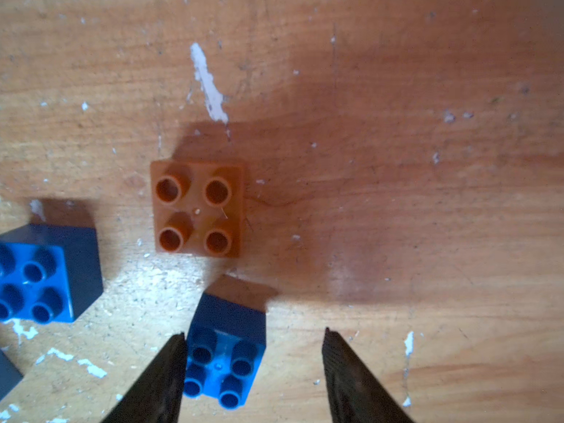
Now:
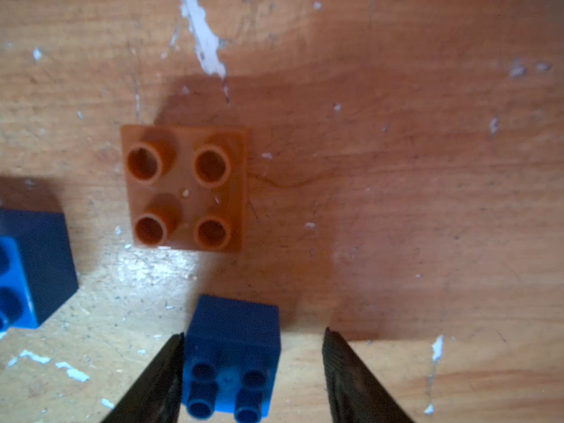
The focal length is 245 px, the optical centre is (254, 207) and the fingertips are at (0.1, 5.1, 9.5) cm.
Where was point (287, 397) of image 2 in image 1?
[280, 391]
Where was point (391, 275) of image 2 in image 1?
[364, 278]
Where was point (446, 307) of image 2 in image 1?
[413, 306]
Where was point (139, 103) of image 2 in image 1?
[161, 142]
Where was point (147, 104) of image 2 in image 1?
[167, 143]
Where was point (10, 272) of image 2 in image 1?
[56, 275]
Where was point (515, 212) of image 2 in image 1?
[461, 226]
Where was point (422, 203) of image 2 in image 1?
[386, 218]
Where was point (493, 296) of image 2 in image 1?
[451, 297]
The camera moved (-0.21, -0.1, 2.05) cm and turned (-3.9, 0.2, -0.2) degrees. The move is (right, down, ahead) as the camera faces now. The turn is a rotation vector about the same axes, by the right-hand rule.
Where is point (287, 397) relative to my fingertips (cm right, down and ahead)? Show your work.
Same point in image 1: (280, 391)
Lens distortion: small
Without the rotation = (280, 391) rotated by (3.9, -0.2, 0.2) degrees = (277, 366)
Disparity in y = 366 − 397 = -31 px
Pixels from centre = 366 − 207 = 159 px
Depth = (focal length × move down − pixels from centre × move ahead) / disparity = (245 × (-0.1) − 159 × 2.05) / (-31) = (-24.5 − 325.95) / (-31) = -350.45 / (-31) = 11.3 cm
Right of the camera ≈ 1.5 cm
Down from the camera ≈ 8.2 cm
Offset = (right, down, depth) − fingertips = (1.5, 8.2, 11.3) − (0.1, 5.1, 9.5) = (1.4, 3.1, 1.8) cm
If I closed now, would that point be between the fingertips? no
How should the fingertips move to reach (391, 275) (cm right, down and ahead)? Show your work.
Same point in image 1: (364, 278)
Lens distortion: small
Without the rotation = (364, 278) rotated by (3.9, -0.2, 0.2) degrees = (361, 261)
Disparity in x = 361 − 391 = -30 px
Pixels from centre = 361 − 254 = 107 px
Depth = (focal length × move right − pixels from centre × move ahead) / disparity = (245 × (-0.21) − 107 × 2.05) / (-30) = (-51.45 − 219.35) / (-30) = -270.8 / (-30) = 9.0 cm
Right of the camera ≈ 5.0 cm
Down from the camera ≈ 2.3 cm
Offset = (right, down, depth) − fingertips = (5.0, 2.3, 9.0) − (0.1, 5.1, 9.5) = (4.9, -2.8, -0.5) cm
If I closed now, would that point be between the fingertips? no
